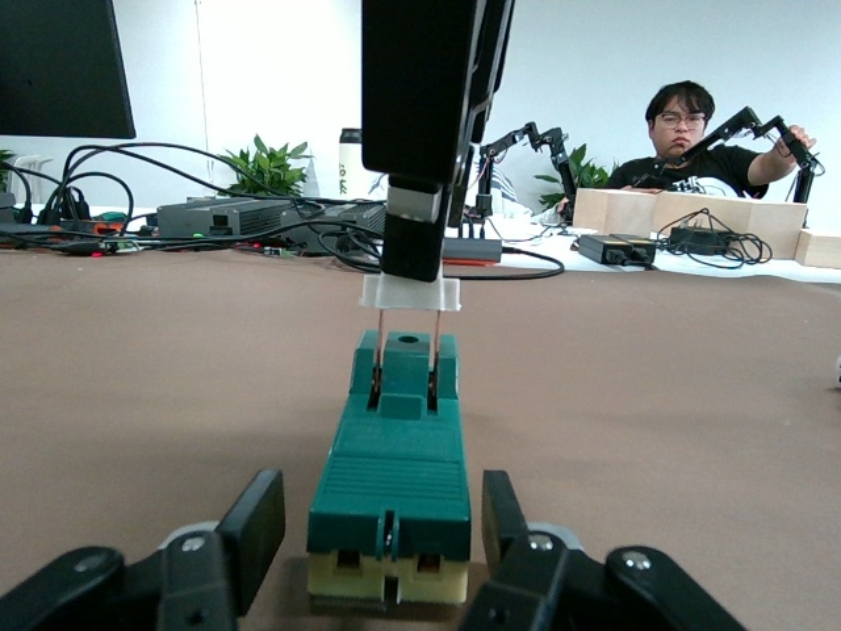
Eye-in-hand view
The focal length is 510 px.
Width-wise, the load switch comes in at 4 centimeters.
